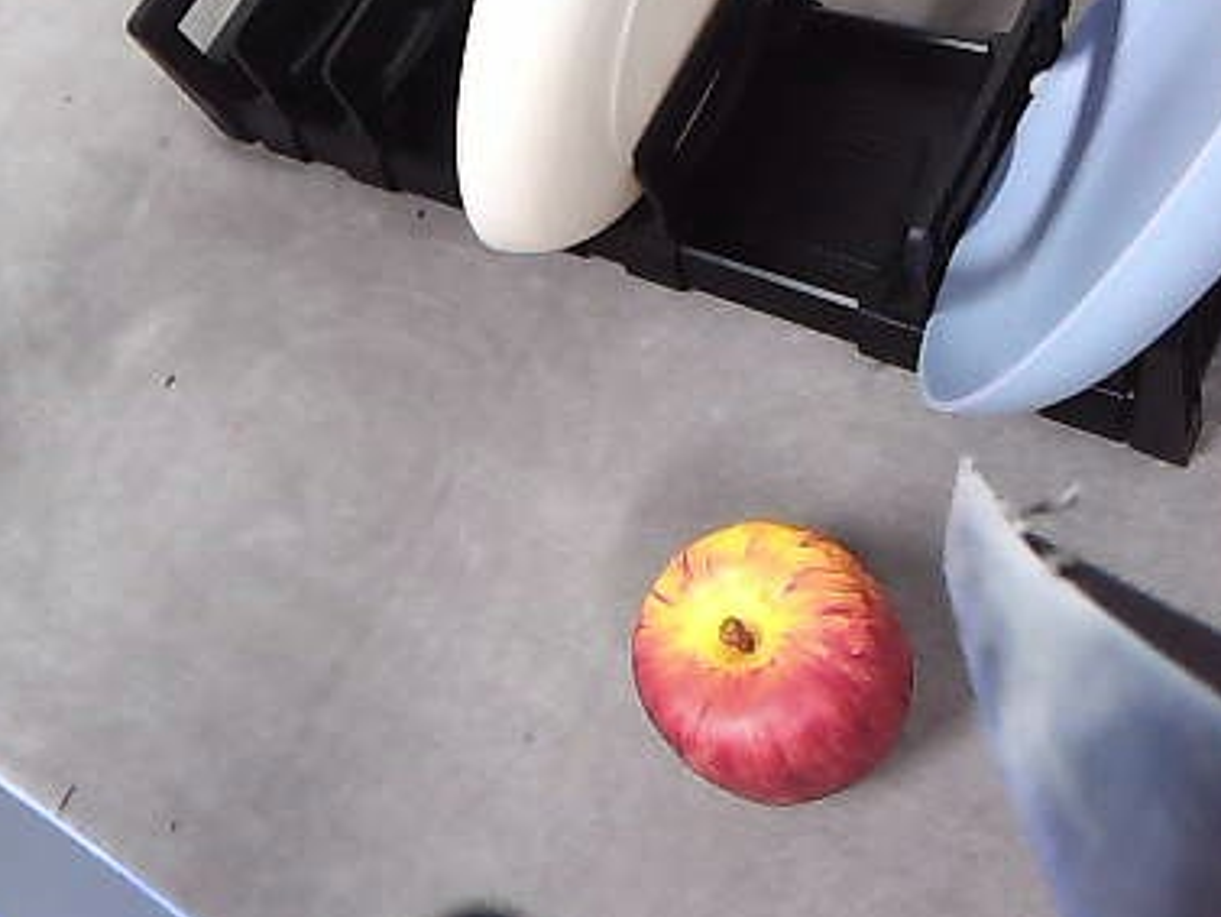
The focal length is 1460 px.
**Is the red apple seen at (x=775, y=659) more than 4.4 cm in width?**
Yes.

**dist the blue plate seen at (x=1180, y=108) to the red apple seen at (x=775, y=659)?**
The distance is about 19.1 cm.

